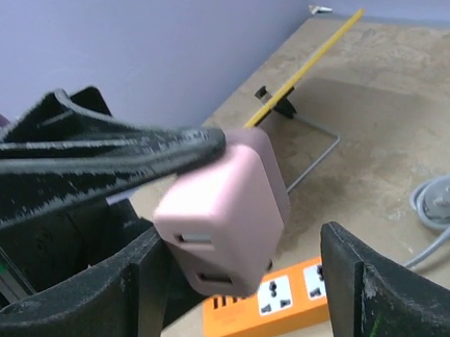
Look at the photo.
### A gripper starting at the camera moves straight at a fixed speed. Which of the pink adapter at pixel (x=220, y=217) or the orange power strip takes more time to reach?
the orange power strip

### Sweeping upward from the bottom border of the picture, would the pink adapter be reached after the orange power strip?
yes

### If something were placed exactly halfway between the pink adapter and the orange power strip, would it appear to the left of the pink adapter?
no

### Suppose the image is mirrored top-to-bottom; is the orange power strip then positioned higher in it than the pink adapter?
yes

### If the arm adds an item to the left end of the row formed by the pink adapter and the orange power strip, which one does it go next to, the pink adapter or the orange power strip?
the pink adapter

